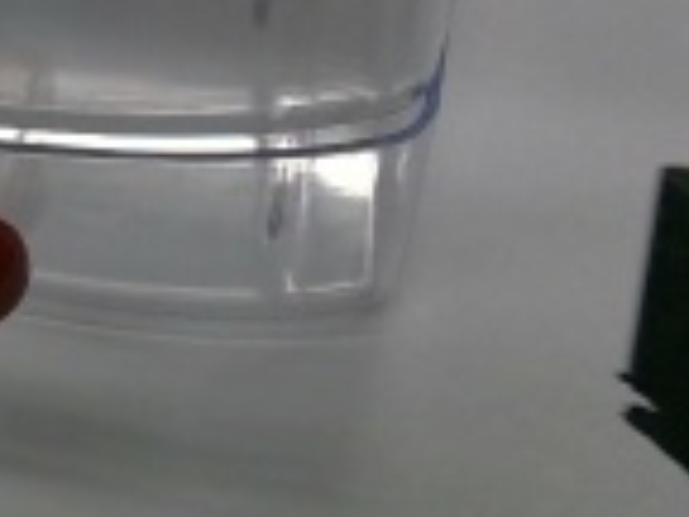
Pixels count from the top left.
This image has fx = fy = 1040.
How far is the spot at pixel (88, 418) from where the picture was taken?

It's 6.5 inches away.

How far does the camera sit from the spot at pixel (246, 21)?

It's roughly 8.5 inches from the lens.

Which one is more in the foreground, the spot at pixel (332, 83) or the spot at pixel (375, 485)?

Pretty sure it's the spot at pixel (375, 485).

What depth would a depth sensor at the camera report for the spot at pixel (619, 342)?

Its depth is about 7.0 inches.

